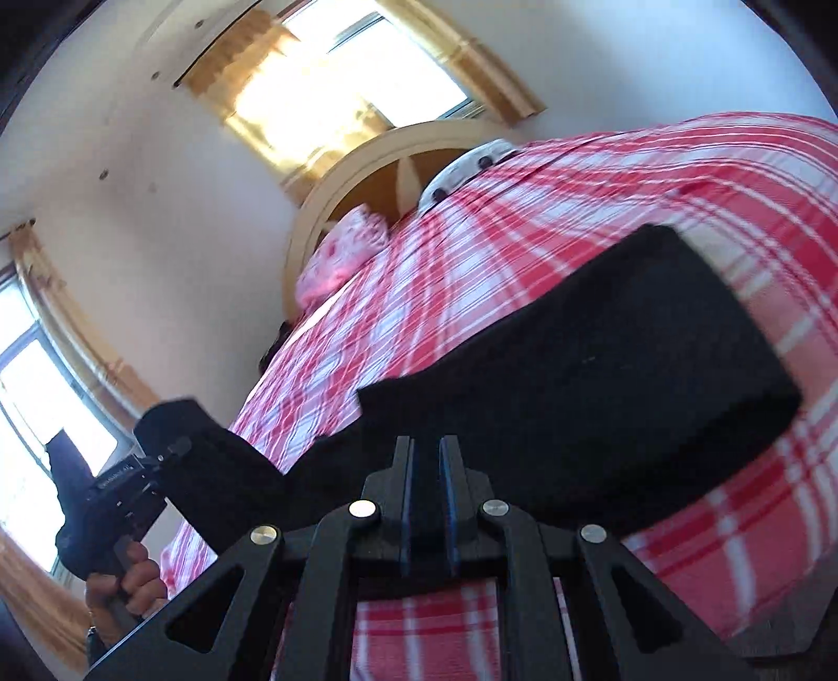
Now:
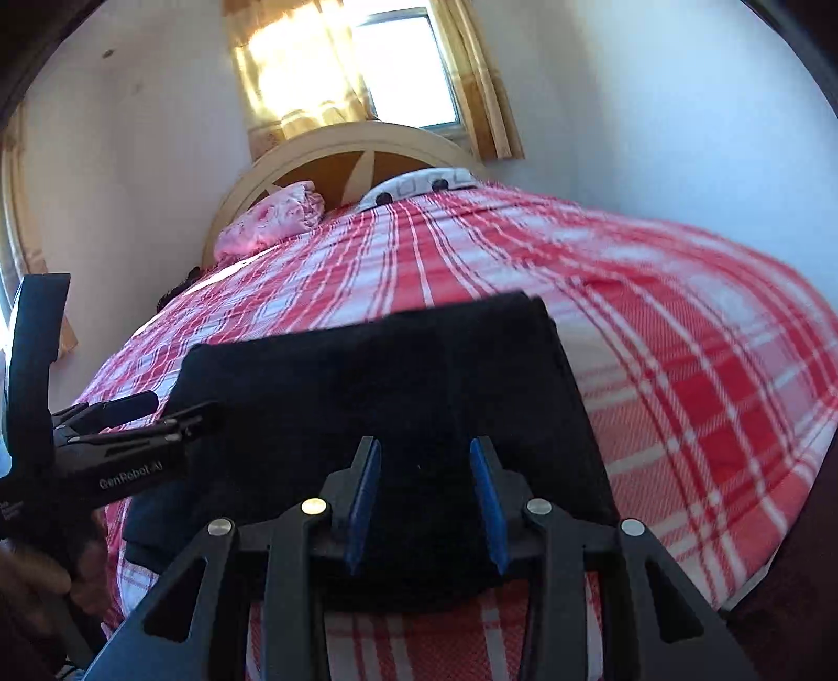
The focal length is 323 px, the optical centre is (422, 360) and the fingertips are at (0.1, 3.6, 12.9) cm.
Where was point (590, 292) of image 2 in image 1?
[689, 198]
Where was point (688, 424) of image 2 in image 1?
[819, 288]
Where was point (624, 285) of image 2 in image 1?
[712, 182]
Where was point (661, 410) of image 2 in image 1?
[795, 283]
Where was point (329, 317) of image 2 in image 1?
[455, 309]
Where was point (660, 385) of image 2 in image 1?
[785, 260]
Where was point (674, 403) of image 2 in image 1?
[802, 273]
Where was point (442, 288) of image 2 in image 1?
[552, 245]
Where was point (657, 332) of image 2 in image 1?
[761, 214]
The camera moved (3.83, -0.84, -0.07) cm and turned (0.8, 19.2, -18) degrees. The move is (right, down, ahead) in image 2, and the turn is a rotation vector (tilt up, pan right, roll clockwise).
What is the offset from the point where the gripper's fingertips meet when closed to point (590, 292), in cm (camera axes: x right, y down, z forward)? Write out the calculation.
Match in image 1: (689, 198)
Lens distortion: too large to triangulate
Estimated depth ≈ 22.7 cm
Right of the camera ≈ 13.3 cm
Down from the camera ≈ -5.4 cm
Offset = (right, down, depth) − fingertips = (13.3, -5.4, 22.7) − (0.1, 3.6, 12.9) = (13.2, -9.0, 9.8) cm
Would closing now pinch that exact spot? no
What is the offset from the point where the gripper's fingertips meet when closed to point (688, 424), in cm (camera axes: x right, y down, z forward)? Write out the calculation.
Match in image 1: (819, 288)
Lens distortion: too large to triangulate
Estimated depth ≈ 12.9 cm
Right of the camera ≈ 14.6 cm
Down from the camera ≈ 3.5 cm
Offset = (right, down, depth) − fingertips = (14.6, 3.5, 12.9) − (0.1, 3.6, 12.9) = (14.5, -0.1, 0.0) cm
Would closing now pinch that exact spot? no
